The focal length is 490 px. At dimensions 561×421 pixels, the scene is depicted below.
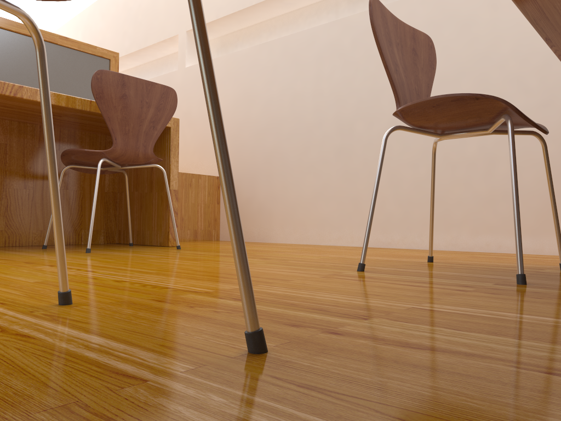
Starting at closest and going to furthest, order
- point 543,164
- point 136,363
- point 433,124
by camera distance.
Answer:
1. point 136,363
2. point 433,124
3. point 543,164

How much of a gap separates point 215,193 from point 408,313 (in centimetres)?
258

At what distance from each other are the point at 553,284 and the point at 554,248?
3.58 feet

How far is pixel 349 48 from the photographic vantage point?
2.54 meters

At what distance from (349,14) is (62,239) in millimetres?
2559

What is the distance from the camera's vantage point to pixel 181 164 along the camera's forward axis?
3.43 meters

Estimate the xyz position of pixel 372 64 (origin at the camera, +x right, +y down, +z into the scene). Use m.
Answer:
(0.47, -0.73, 2.45)

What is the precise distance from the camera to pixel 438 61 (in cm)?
223

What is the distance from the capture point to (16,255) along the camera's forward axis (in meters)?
1.61

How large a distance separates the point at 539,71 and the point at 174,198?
1.65 meters

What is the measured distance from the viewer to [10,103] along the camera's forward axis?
6.03 ft

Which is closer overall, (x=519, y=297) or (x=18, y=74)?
(x=519, y=297)

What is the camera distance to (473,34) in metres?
2.13

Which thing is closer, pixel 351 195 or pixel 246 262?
pixel 246 262

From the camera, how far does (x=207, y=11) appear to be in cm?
329

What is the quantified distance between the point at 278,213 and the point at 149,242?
80 centimetres

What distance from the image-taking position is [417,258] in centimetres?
165

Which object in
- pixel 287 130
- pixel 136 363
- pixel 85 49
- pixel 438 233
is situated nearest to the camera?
pixel 136 363

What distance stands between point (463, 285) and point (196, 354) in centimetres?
66

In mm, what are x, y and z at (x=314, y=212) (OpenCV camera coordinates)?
(188, 14, 2663)

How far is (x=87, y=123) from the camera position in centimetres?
220

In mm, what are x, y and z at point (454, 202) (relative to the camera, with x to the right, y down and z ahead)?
(777, -35, 2163)

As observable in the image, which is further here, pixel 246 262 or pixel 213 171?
pixel 213 171
